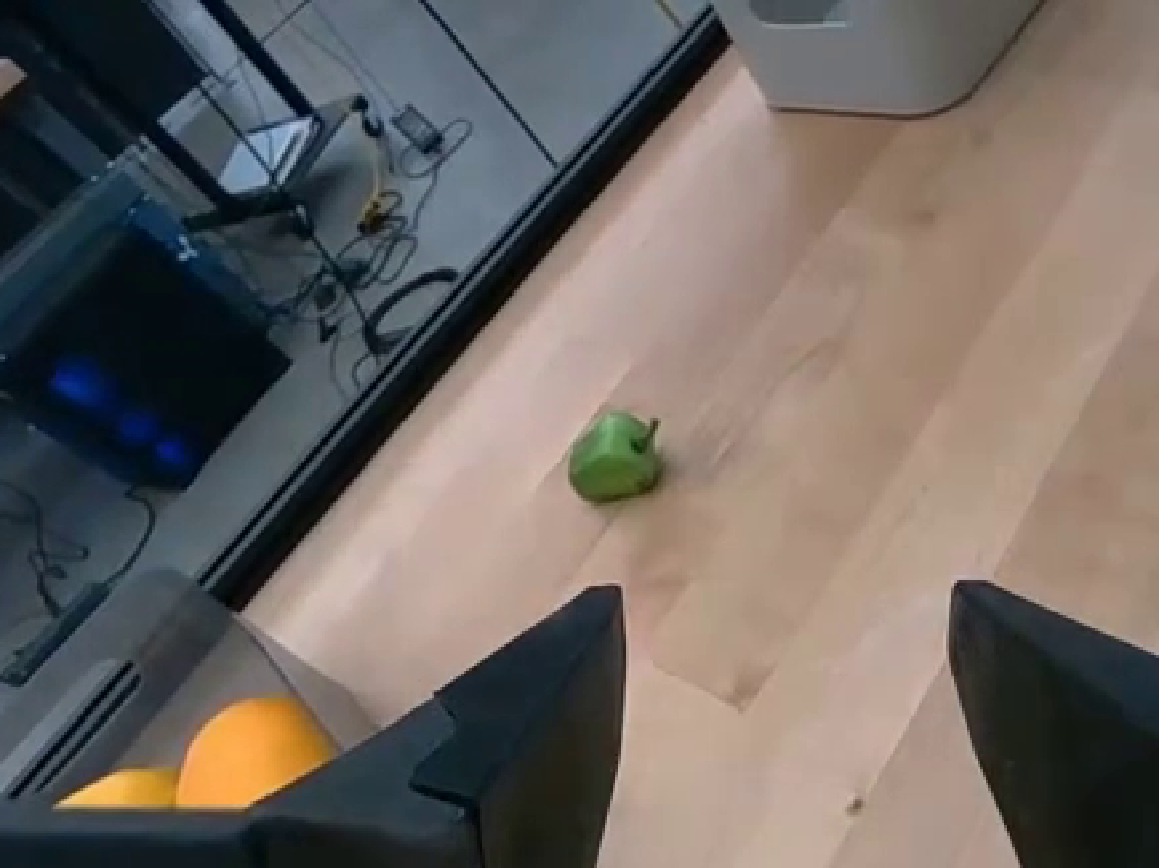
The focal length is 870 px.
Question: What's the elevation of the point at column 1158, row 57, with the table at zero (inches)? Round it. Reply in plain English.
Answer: It's 0 in up.

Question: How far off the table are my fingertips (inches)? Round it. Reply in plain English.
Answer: I'd estimate 6 in.

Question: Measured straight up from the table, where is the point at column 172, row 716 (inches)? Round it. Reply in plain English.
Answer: Its height is 1 in.

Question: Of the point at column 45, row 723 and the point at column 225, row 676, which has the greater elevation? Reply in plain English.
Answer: It's the point at column 45, row 723.

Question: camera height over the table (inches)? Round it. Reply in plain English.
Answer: It's 10 in up.

